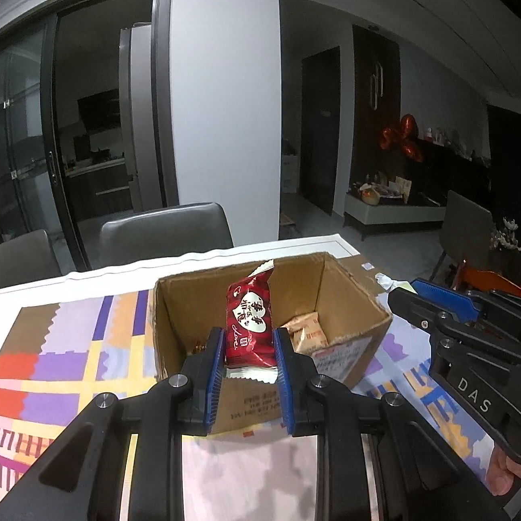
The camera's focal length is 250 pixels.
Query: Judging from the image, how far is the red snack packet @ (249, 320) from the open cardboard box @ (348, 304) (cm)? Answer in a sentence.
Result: The open cardboard box @ (348, 304) lies at a distance from the red snack packet @ (249, 320) of about 23.0 centimetres.
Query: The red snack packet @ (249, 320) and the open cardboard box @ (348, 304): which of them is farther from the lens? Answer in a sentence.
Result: In this photo, of the red snack packet @ (249, 320) and the open cardboard box @ (348, 304), the more distant one is the open cardboard box.
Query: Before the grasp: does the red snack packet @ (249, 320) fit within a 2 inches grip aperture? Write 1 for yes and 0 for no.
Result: 1
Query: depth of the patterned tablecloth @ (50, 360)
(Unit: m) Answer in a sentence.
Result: The range from the camera to the patterned tablecloth @ (50, 360) is 0.334 metres.
